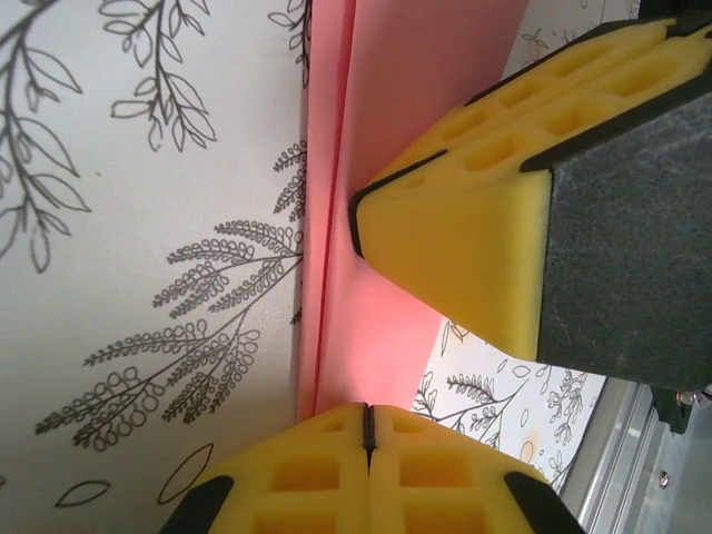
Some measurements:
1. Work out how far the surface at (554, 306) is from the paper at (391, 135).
5.2 cm
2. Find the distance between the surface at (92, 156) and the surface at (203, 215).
1.8 cm
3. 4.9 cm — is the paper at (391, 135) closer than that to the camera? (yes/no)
No
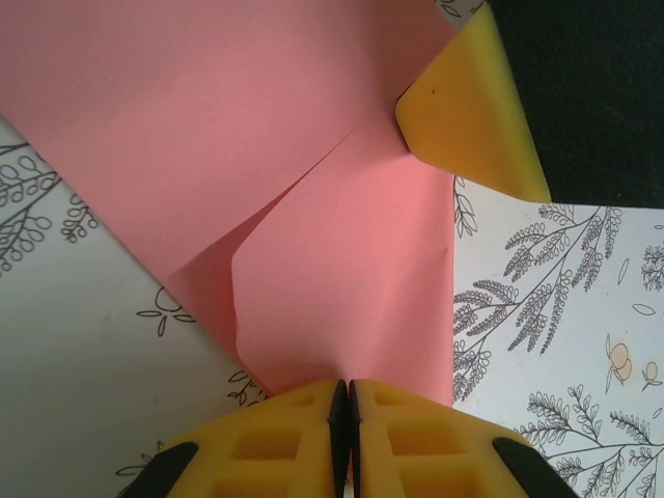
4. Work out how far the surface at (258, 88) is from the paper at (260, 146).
1.3 cm
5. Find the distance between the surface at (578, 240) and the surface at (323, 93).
9.7 cm
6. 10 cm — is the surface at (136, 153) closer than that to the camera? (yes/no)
Yes
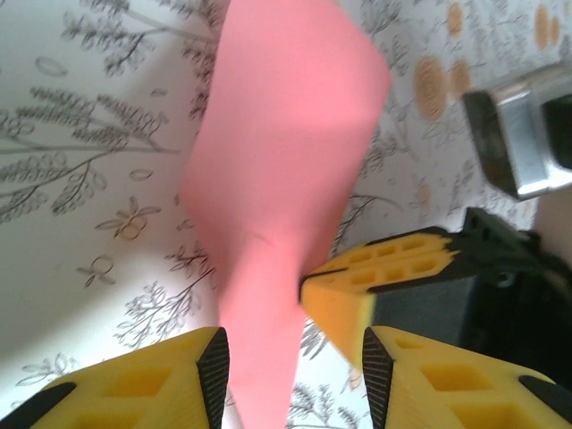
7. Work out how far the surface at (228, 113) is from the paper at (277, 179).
3.2 cm
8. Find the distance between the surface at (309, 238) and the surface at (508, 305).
8.0 cm
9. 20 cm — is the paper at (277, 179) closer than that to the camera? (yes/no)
Yes
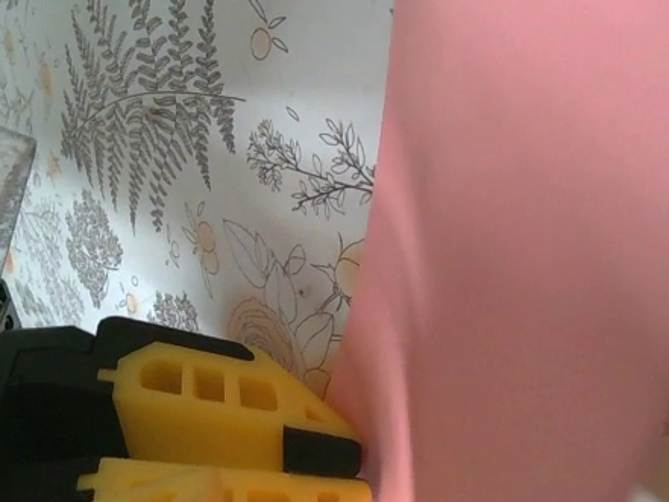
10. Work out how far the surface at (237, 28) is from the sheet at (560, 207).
10.5 cm
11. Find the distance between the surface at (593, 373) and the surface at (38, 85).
29.6 cm
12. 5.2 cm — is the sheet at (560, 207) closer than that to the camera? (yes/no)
No
